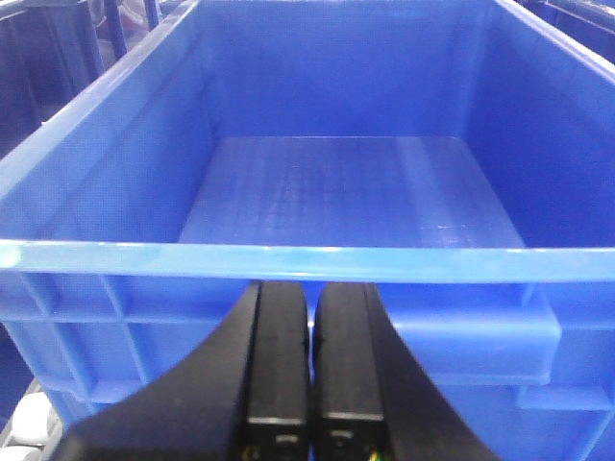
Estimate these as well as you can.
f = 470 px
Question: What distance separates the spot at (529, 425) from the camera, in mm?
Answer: The depth is 206 millimetres.

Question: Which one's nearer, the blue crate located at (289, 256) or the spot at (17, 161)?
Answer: The blue crate located at (289, 256), I think.

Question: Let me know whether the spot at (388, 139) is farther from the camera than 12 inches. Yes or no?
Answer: Yes.

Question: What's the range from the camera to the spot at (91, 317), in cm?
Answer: Around 17.8 centimetres.

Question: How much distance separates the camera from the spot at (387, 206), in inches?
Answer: Estimated at 17.9 inches.

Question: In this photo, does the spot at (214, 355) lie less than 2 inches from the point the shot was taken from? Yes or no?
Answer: No.

